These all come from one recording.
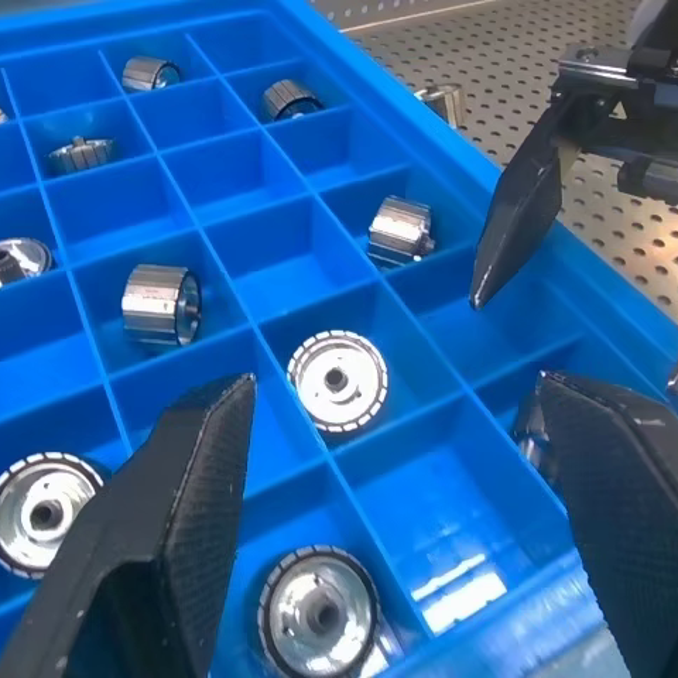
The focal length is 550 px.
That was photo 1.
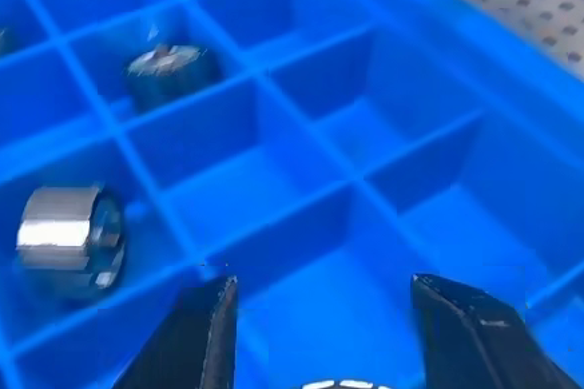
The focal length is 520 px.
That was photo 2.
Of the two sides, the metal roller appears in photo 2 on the left.
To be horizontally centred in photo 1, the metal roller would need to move right.
